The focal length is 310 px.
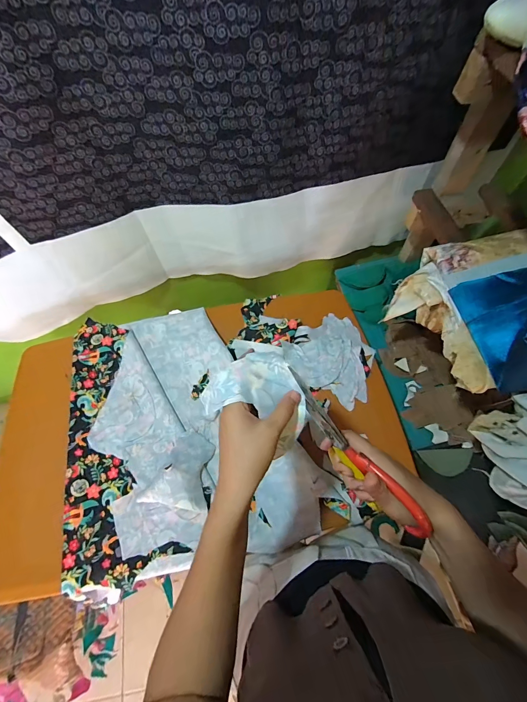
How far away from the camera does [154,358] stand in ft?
2.177

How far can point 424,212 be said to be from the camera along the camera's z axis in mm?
655

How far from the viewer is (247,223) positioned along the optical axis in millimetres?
735

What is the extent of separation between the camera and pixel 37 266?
670 mm

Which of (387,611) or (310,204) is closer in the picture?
(387,611)

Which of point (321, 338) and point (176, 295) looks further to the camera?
point (176, 295)

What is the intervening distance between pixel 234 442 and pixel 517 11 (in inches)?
23.65

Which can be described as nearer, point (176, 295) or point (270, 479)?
point (270, 479)

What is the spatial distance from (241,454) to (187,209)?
599mm

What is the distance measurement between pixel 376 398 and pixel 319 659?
45.7 cm

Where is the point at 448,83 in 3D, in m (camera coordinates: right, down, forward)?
(0.321, -0.464, 0.539)

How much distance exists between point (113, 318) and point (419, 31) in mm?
913

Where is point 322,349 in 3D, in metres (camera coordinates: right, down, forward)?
(0.123, -0.002, 0.649)

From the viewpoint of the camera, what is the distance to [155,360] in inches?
26.06

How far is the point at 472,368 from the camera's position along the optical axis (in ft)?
1.523

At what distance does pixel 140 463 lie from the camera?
569 millimetres

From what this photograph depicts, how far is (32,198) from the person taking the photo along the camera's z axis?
21.76 inches

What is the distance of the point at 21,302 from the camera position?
717 mm

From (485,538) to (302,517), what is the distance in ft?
1.201

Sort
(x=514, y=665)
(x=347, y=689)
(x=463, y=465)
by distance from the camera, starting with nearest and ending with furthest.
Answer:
(x=347, y=689)
(x=514, y=665)
(x=463, y=465)

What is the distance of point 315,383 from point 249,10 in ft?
1.889

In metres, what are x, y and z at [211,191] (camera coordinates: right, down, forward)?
(-0.105, -0.323, 0.630)

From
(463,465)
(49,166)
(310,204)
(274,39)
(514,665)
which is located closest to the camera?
(514,665)
